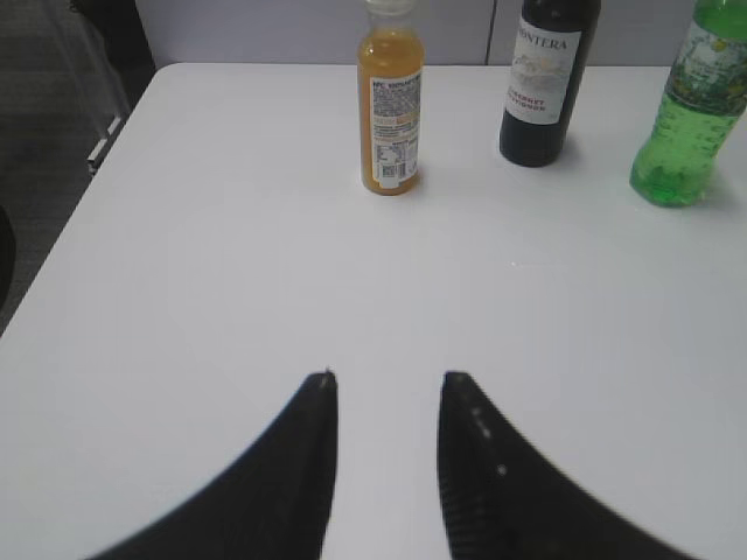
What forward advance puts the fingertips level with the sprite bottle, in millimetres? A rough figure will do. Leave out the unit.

322

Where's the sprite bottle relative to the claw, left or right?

right

